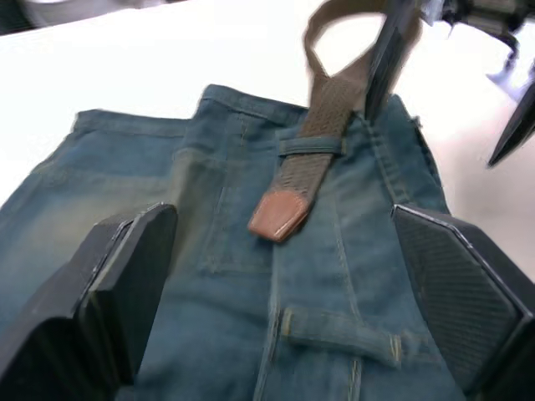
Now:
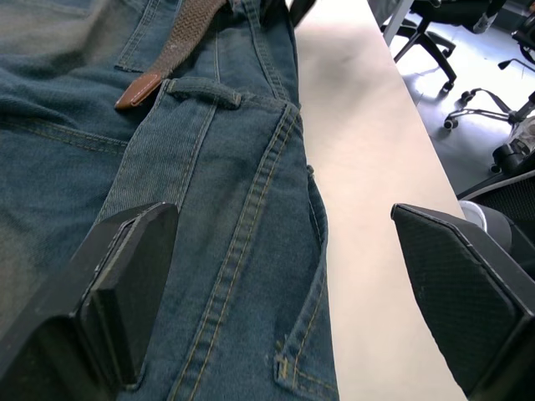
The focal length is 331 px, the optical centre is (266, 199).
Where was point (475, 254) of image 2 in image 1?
on the gripper
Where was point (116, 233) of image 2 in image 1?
on the gripper
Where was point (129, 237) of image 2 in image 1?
on the gripper
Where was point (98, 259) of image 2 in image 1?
on the gripper
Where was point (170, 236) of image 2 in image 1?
on the gripper
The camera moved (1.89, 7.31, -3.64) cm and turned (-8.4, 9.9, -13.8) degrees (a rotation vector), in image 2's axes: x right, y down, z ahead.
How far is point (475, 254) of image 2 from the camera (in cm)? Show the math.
Match in image 1: it moves with the camera, so can't triangulate
Depth ≈ 6.6 cm
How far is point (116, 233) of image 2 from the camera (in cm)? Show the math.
Match in image 1: it moves with the camera, so can't triangulate
Depth ≈ 7.0 cm
